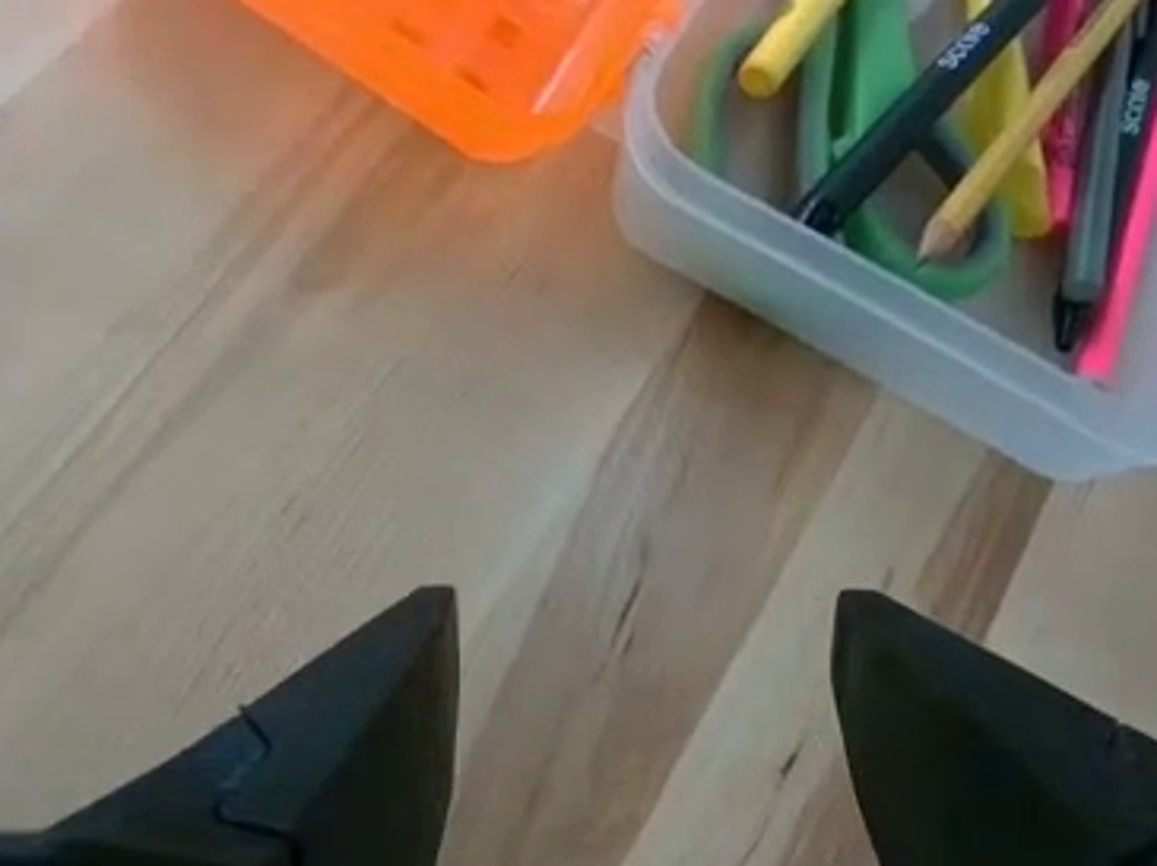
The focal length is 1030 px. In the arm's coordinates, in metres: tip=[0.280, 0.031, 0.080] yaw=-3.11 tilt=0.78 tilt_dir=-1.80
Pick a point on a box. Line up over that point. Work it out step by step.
Box: pixel (974, 331)
Spot straight below the gripper: (518, 746)
Offset right in the picture ~ 0.074 m
Offset up in the picture ~ 0.069 m
Picture right, in the arm's axes = (cos(yaw), sin(yaw)) = (cos(-3.11), sin(-3.11)) = (-1.000, -0.032)
Picture up, in the arm's axes = (-sin(yaw), cos(yaw)) = (0.032, -1.000)
Move = offset right * picture right + offset up * picture up = 0.074 * (-1.000, -0.032) + 0.069 * (0.032, -1.000) = (-0.072, -0.071) m
Goal = tip + move = (0.280, 0.031) + (-0.072, -0.071) = (0.208, -0.040) m
Length of the move = sqrt((-0.072)**2 + (-0.071)**2) = 0.101 m
Lined up before the move (within 0.02 m)? 0.101 >= 0.02, so no
